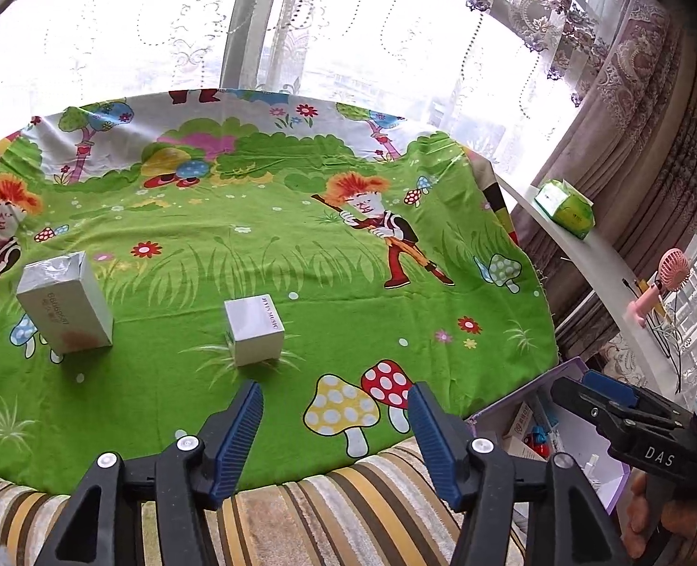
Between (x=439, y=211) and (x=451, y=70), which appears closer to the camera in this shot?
(x=439, y=211)

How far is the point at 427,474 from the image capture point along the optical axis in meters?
0.164

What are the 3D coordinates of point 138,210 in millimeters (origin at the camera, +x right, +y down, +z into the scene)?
(-299, -112, 340)

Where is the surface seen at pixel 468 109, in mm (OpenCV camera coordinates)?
(318, -459, 639)

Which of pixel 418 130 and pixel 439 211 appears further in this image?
pixel 418 130

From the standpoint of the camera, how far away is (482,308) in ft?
1.243

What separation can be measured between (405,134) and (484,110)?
295mm

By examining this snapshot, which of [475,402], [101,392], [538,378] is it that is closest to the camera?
[101,392]

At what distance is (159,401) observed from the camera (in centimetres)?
18.7

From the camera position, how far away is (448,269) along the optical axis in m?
0.424

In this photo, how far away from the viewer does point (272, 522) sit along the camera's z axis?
0.120 meters

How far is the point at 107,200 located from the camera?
337mm

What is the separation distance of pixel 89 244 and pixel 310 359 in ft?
1.051

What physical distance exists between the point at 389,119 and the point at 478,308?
49.1 cm

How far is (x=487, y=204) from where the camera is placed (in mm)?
436

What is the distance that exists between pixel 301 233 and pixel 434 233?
0.203 meters

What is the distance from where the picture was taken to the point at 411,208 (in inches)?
19.11
